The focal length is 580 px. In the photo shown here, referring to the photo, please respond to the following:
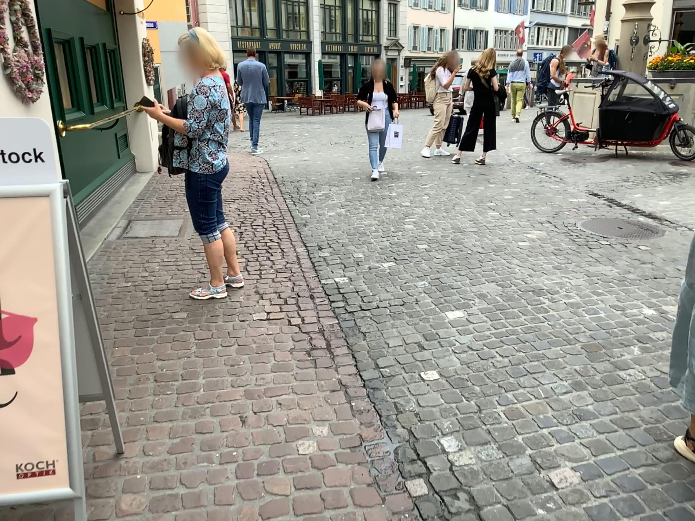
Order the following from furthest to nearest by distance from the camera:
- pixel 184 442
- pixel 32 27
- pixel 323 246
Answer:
pixel 323 246, pixel 32 27, pixel 184 442

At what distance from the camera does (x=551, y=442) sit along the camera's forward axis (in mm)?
2303

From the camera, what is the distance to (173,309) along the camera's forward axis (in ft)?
12.2

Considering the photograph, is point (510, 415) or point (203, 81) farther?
point (203, 81)

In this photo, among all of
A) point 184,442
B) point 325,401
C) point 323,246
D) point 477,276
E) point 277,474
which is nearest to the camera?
point 277,474

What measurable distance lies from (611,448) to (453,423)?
61cm

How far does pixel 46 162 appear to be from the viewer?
163 centimetres

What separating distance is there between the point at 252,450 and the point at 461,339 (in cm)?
138

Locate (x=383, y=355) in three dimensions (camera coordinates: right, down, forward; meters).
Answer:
(0.22, 0.51, 3.10)

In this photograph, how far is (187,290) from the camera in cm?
402

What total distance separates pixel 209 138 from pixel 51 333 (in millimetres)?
2104

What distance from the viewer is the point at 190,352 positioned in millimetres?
3117

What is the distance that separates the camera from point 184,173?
3.72 metres

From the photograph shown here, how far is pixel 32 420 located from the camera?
1.64 m

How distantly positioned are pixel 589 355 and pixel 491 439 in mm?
896

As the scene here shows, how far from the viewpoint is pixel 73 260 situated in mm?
1749

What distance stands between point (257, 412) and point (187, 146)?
180cm

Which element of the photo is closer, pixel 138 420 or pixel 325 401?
pixel 138 420

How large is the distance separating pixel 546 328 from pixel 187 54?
8.60 ft

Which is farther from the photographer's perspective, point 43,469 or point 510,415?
point 510,415

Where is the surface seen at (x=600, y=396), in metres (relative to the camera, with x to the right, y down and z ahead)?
(1.15, 0.60, 2.58)

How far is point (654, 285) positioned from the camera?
3773 mm

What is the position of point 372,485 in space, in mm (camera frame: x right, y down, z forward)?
(112, 831, 2143)
